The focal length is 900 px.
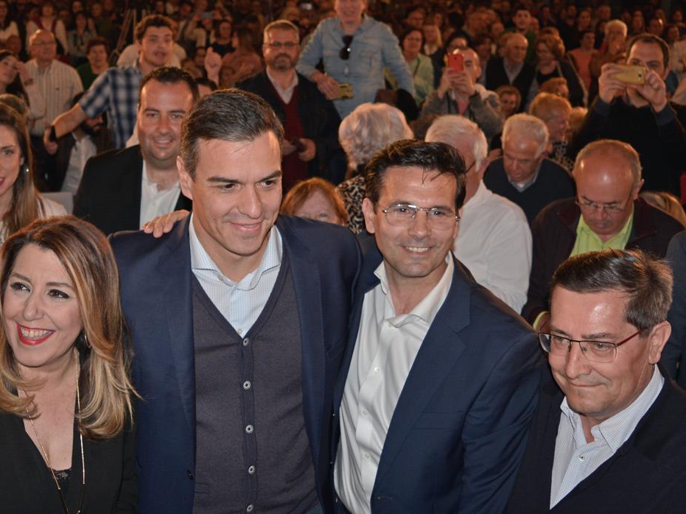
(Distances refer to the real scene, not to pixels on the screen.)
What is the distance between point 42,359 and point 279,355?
2.11ft

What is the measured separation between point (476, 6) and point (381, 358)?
13588 mm

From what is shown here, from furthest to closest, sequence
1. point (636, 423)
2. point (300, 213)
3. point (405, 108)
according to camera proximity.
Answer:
point (405, 108) → point (300, 213) → point (636, 423)

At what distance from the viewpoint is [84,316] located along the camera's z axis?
7.53 feet

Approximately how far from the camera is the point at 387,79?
29.9ft

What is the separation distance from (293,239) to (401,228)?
0.35 m

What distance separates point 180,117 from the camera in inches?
153

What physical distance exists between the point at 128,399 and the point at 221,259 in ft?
1.50

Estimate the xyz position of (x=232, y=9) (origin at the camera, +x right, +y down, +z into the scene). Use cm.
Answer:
(-167, -373, 1361)

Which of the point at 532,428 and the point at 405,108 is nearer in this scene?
the point at 532,428

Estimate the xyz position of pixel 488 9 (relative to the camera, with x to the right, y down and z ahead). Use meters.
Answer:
(2.26, -3.85, 14.09)

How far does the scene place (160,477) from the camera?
2.43m

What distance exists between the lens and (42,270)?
2280 millimetres

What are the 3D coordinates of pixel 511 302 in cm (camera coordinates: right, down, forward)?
(69, 19, 373)

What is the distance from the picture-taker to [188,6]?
43.4 feet

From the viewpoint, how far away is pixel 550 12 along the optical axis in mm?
15966

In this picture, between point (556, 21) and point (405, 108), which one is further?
point (556, 21)

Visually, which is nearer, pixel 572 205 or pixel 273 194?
pixel 273 194

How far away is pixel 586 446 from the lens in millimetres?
2310

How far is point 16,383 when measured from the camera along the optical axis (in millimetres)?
2251

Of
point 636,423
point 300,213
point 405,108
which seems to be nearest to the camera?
point 636,423

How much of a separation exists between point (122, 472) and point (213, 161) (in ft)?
2.85

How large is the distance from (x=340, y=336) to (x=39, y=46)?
22.4ft
